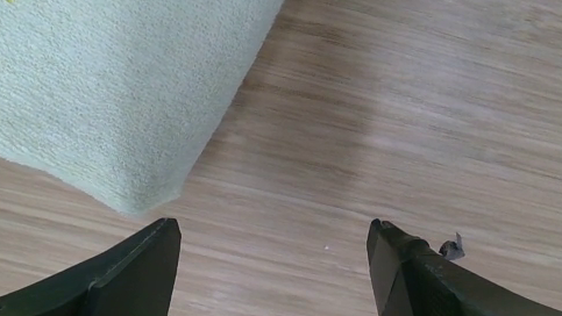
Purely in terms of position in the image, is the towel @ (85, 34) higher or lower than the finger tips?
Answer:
higher
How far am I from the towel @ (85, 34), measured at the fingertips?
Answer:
86 millimetres
